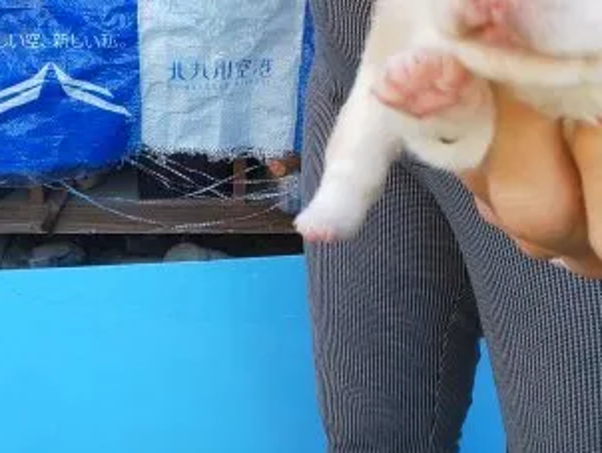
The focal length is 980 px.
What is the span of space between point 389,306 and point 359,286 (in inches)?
1.9

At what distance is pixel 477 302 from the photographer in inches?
48.2

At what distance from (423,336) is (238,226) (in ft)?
3.43

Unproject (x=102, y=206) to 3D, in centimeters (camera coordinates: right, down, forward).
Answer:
(-48, -5, 236)

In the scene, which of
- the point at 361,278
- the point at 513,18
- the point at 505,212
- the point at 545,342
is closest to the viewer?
the point at 513,18

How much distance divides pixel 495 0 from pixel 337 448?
3.17 feet

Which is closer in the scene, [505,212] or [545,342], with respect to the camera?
[505,212]

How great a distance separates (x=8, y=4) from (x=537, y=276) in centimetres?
147

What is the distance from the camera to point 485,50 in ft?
2.24

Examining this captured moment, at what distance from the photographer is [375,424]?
4.61 feet

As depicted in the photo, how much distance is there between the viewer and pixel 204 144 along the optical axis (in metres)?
2.27

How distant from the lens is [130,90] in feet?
7.23

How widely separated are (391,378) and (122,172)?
4.33 ft

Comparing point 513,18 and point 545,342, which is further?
point 545,342

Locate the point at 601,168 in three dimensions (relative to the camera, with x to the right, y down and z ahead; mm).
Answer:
(219, -43, 722)

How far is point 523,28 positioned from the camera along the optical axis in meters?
0.64

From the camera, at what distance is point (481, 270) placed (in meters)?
1.12

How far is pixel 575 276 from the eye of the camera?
1.04 meters

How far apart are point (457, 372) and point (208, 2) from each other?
1106 mm

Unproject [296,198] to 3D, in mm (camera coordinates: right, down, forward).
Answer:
(-12, -68, 2329)

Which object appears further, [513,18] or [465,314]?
[465,314]

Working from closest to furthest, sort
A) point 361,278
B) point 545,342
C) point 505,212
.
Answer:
point 505,212, point 545,342, point 361,278

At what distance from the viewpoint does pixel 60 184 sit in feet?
7.77
